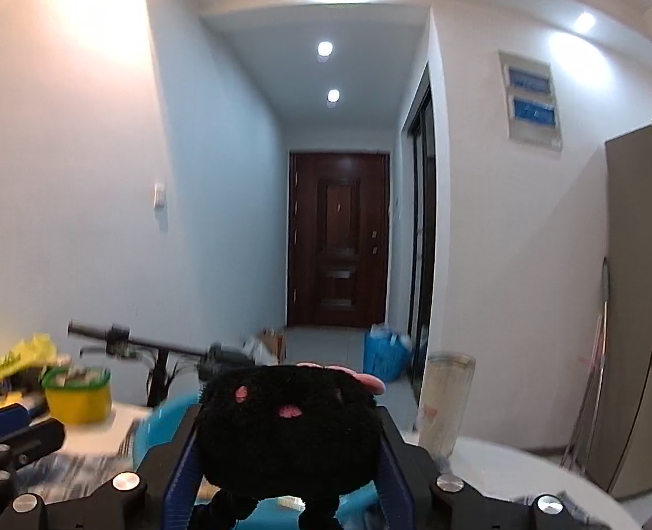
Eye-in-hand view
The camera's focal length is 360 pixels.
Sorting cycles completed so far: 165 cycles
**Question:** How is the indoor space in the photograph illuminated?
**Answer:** By bright ceiling spotlights

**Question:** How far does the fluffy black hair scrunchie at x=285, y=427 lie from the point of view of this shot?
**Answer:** 0.09 m

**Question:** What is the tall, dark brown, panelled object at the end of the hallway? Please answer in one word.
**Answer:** Door

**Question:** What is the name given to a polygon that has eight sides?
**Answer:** A polygon that has eight sides is called an octagon.

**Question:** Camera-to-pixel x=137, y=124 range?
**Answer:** 1.20 m

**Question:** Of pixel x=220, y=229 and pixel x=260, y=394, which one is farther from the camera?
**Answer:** pixel x=220, y=229

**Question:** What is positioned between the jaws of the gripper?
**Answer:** A fluffy black plush item

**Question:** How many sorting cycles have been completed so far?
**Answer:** 165 cycles

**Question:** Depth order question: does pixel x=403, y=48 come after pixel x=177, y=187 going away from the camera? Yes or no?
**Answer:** yes

